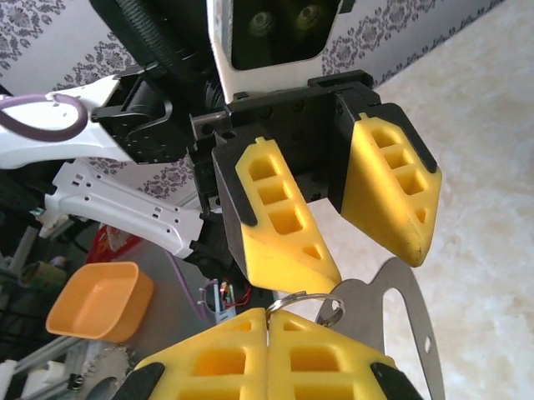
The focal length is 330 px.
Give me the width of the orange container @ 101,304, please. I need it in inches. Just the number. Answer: 6.5
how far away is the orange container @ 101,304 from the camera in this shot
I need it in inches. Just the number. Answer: 30.6
